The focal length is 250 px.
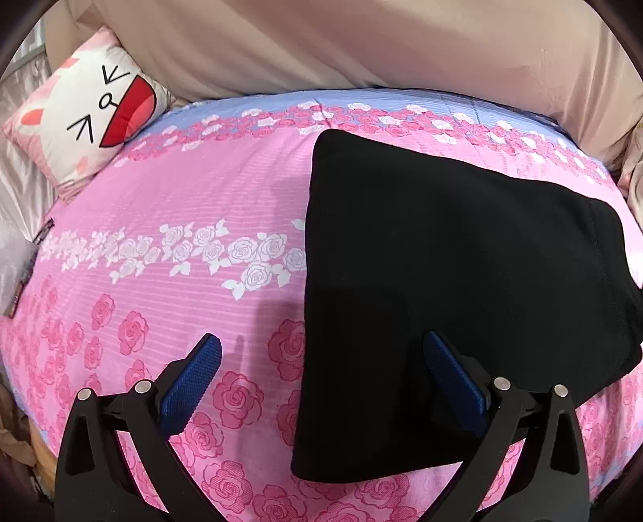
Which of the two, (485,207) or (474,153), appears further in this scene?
(474,153)

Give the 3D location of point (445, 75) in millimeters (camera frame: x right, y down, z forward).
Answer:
(235, -349, 322)

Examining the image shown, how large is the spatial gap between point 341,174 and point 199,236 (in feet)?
0.461

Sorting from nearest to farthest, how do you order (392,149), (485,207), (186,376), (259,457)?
(186,376), (259,457), (485,207), (392,149)

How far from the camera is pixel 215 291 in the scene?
176 mm

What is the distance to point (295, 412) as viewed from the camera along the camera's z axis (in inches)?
4.90

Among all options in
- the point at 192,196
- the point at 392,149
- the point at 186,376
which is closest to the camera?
the point at 186,376

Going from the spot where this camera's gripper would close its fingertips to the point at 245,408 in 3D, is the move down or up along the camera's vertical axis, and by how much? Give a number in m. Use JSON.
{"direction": "down", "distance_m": 0.055}

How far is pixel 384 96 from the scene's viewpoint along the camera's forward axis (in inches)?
15.39

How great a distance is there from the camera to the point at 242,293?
0.571ft

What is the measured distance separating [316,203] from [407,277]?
8.0 cm

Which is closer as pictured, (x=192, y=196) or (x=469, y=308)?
(x=469, y=308)

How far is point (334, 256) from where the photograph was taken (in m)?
0.143

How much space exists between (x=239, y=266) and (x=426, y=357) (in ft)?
0.487

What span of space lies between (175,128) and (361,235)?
0.505 metres

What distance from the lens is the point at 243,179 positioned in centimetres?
25.6

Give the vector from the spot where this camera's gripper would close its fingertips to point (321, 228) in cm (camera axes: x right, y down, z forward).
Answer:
(0.1, -5.5, 2.5)

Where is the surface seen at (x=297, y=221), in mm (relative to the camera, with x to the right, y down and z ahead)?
(-20, -34, 210)

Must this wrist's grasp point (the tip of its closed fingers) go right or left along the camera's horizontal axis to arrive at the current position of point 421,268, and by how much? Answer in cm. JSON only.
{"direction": "right", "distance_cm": 5.7}

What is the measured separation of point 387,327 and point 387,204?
78 millimetres

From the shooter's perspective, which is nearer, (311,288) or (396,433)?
(396,433)

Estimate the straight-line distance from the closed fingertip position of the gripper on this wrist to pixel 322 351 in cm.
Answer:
1.7

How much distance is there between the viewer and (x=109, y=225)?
241 mm

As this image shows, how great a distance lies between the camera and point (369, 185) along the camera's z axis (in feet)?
0.529

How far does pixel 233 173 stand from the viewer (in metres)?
0.265

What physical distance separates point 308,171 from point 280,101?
273mm

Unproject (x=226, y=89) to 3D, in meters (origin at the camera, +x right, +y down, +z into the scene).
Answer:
(-0.214, -0.387, 0.431)
